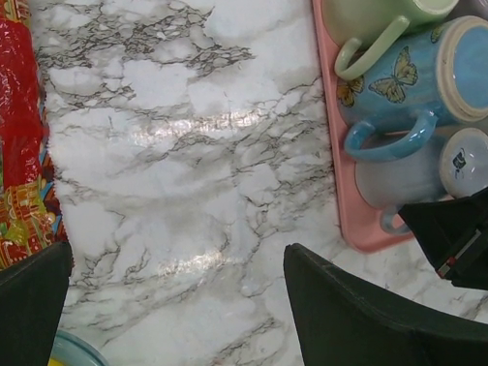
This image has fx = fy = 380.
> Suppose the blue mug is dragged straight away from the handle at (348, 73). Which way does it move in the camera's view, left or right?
right
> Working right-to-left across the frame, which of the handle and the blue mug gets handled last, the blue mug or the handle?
the handle
